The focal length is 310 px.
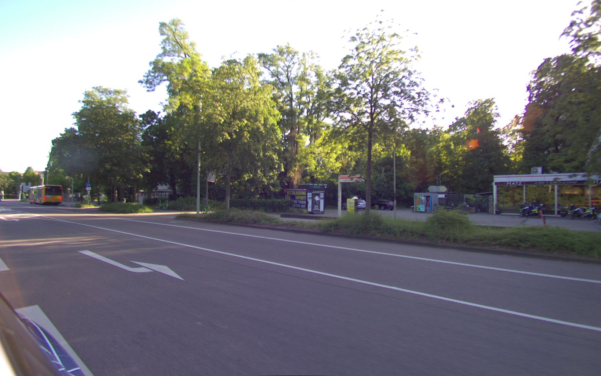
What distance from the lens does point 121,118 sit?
106 feet

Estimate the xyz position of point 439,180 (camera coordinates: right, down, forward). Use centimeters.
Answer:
(2446, -113, 5319)

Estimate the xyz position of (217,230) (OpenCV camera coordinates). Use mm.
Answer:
(-3835, 2057, 15352)

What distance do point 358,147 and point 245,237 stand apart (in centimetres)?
609

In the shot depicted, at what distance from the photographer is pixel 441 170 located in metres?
53.5

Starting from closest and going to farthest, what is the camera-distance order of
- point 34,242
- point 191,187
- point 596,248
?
point 596,248 → point 34,242 → point 191,187

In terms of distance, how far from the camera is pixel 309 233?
14.5 m

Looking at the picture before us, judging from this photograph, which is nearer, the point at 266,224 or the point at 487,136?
the point at 266,224

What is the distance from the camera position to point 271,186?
3698 cm

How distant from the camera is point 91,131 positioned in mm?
30637

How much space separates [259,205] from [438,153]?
104 ft

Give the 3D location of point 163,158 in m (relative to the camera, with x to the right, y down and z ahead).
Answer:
(-15.96, -3.36, 37.71)

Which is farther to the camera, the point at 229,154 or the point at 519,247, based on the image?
the point at 229,154

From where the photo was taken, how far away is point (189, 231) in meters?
14.4

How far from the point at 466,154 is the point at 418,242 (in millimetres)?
47922

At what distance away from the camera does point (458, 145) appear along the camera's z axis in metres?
66.3

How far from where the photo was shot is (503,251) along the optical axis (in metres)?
9.56

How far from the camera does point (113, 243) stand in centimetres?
966

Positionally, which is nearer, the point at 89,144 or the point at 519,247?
the point at 519,247

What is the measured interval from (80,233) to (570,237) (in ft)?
55.6

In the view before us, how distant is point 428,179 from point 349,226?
5095 cm

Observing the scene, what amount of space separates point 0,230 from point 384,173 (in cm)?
4755

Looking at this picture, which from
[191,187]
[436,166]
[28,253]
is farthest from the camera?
[436,166]
